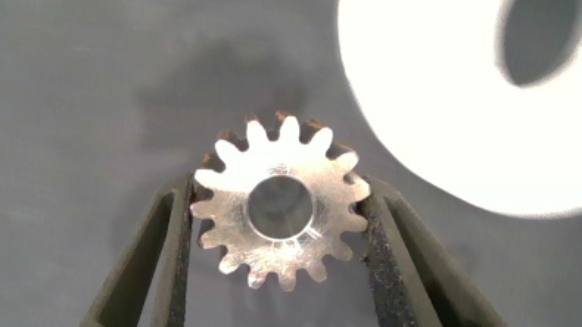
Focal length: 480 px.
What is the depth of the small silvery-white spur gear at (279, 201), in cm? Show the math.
Real size ≈ 3.7 cm
Edges: (274, 273), (287, 116)
Size in the image = √((287 − 274)² + (273 − 116)²) = 158 px
Distance = focal length × real size / size in the image = 480 × 3.7 / 158 = 11.2 cm
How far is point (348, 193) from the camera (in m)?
0.108
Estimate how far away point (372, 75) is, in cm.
17.6
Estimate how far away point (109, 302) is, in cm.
8.2
